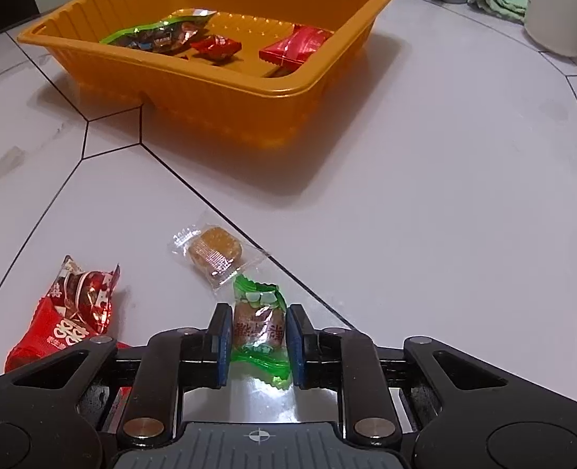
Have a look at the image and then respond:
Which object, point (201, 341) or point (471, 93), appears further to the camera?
point (471, 93)

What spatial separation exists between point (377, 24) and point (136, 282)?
0.325 m

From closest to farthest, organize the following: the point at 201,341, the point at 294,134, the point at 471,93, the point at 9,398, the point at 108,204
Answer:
1. the point at 9,398
2. the point at 201,341
3. the point at 108,204
4. the point at 294,134
5. the point at 471,93

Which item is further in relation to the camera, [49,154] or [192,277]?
[49,154]

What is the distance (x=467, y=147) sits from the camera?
241mm

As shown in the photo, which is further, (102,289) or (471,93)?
(471,93)

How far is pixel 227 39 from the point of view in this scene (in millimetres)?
284

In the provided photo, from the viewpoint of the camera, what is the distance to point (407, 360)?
0.088m

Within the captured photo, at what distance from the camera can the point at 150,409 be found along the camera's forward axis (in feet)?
0.202

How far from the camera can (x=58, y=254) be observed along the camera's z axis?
202mm

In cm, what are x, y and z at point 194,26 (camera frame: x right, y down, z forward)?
(-8.1, -18.3, 30.5)

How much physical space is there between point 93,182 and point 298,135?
0.138 meters

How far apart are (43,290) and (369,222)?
18.5 centimetres

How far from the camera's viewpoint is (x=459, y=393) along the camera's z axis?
0.066 m

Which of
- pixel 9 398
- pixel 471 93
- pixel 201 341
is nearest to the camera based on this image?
pixel 9 398

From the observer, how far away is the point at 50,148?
25.6cm

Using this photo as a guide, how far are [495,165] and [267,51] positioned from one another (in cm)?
17.7

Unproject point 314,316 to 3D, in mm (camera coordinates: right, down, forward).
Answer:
(12, 38, 180)

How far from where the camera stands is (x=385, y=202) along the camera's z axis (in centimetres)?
21.6

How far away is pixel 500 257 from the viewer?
0.632 feet

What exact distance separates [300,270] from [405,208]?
0.230 feet

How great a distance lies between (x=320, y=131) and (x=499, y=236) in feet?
0.428

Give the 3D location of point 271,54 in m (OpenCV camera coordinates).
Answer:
(-0.011, -0.129, 0.262)
